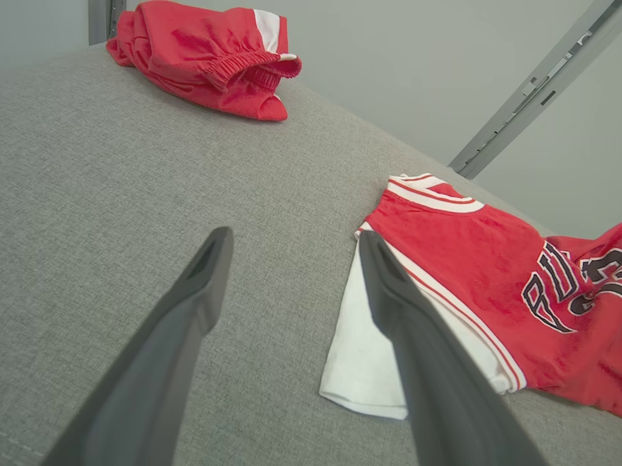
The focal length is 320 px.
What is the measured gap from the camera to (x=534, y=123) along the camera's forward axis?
0.75 meters

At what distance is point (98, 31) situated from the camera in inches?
26.96

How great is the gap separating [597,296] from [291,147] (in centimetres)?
30.9

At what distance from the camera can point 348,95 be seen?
0.81 metres

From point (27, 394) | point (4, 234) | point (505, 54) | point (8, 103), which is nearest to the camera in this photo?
point (27, 394)

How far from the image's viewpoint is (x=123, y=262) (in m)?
0.18

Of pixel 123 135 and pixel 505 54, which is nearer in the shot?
pixel 123 135

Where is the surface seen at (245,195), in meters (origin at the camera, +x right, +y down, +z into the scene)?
(-0.052, -0.030, 0.245)

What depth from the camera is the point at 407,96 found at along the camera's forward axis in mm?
776

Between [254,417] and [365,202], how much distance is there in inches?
8.01

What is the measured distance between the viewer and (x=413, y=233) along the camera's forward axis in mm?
281

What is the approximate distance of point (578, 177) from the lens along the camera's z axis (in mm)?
794

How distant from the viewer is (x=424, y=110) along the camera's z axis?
2.585ft

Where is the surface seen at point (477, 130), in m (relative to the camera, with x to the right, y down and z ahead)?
(0.404, -0.251, 0.788)

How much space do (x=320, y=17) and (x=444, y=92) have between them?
1.110 ft

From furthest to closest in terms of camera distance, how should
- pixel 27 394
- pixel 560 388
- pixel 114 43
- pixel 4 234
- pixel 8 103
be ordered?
pixel 114 43, pixel 560 388, pixel 8 103, pixel 4 234, pixel 27 394

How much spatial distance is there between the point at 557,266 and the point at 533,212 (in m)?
0.70

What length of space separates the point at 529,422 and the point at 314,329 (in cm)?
17.0

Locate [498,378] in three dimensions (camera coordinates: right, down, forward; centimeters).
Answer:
(12.9, 10.1, 22.6)

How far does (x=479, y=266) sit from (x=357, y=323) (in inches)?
5.29

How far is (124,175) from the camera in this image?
8.27 inches

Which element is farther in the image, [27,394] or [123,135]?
[123,135]

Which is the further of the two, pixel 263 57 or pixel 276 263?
pixel 263 57
